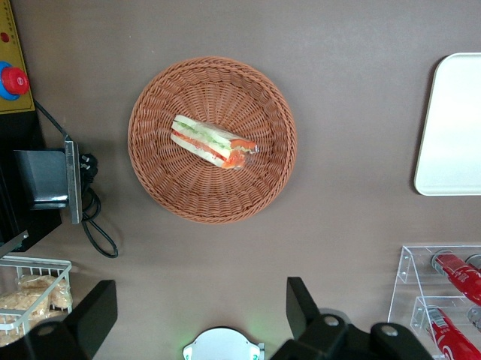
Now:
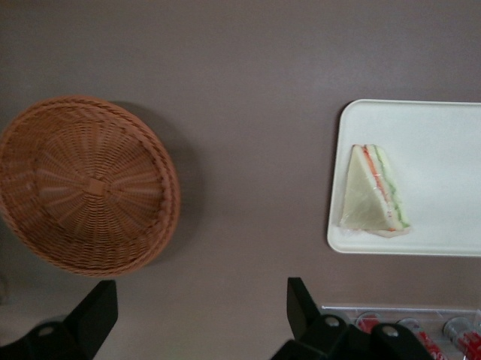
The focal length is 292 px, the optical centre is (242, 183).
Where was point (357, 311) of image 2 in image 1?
[433, 249]
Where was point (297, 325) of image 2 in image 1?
on the gripper
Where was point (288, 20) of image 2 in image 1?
out of view
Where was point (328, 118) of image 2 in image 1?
[422, 73]
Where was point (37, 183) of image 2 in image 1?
[158, 141]
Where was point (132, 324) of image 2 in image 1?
[233, 269]
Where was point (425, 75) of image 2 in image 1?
out of view
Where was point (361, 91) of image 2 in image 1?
[454, 46]
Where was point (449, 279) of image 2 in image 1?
out of view
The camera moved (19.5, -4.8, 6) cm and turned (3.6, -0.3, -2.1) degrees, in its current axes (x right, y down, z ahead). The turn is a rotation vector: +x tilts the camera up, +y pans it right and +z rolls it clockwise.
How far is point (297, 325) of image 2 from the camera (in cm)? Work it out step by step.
In image 1: it moves with the camera, so can't triangulate
Estimated depth ≈ 12.5 cm
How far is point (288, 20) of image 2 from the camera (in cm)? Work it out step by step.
In image 1: out of view, so can't triangulate
Estimated depth ≈ 43.2 cm
